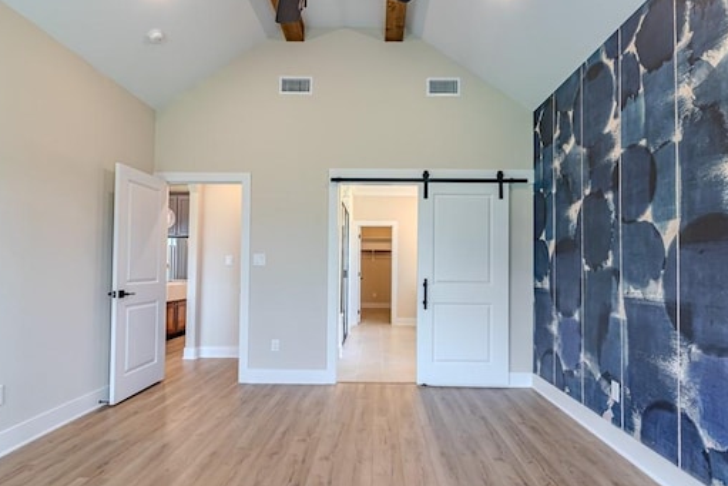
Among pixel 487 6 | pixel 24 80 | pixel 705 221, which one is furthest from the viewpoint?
pixel 487 6

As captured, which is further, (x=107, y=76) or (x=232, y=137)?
(x=232, y=137)

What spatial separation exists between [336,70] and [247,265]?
7.24ft

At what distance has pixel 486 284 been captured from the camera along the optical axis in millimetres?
4071

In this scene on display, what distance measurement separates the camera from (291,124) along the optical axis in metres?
4.20

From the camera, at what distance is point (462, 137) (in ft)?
13.7

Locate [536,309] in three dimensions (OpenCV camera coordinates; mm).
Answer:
(1718, 672, 3998)

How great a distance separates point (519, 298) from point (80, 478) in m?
3.76

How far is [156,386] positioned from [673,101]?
4.61 m

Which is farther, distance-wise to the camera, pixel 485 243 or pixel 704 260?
pixel 485 243

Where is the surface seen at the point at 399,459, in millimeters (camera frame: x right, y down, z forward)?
(221, 1343, 2458)

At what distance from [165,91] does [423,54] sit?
8.60ft

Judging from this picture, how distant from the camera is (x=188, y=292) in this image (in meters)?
5.08

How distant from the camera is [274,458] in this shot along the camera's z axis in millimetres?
2472

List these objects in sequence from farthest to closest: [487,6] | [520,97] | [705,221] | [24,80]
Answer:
[520,97] > [487,6] > [24,80] > [705,221]

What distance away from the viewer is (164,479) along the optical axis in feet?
7.26

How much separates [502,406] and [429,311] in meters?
1.10

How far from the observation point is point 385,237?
1174 centimetres

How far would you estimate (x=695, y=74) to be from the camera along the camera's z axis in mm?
2045

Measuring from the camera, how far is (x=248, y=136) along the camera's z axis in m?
4.21

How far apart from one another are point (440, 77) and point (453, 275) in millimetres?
2025

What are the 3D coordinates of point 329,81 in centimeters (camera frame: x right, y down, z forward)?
(-35, -165, 422)

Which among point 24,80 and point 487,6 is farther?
point 487,6
